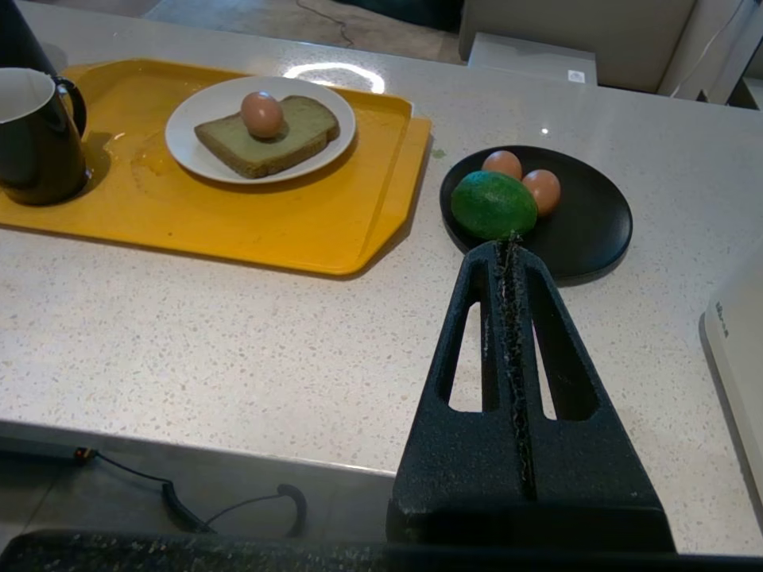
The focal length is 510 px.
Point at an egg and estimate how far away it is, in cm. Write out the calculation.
Location: (261, 108)
Endpoints: (251, 93), (273, 137)
Apparent span = sqrt((273 - 251)^2 + (137 - 93)^2) = 49 px
True span ≈ 5.2 cm
Distance = focal length * true span / apparent span = 510 * 5.2 / 49 = 54.1 cm
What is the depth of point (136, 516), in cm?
106.3
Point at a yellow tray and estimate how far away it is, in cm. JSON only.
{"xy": [310, 223], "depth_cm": 50.8}
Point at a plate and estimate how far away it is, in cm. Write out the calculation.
Location: (214, 102)
Endpoints: (165, 130), (354, 130)
Apparent span = 354 - 165 = 189 px
True span ≈ 20.3 cm
Distance = focal length * true span / apparent span = 510 * 20.3 / 189 = 54.8 cm
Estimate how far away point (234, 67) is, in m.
0.672
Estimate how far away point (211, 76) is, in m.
0.638
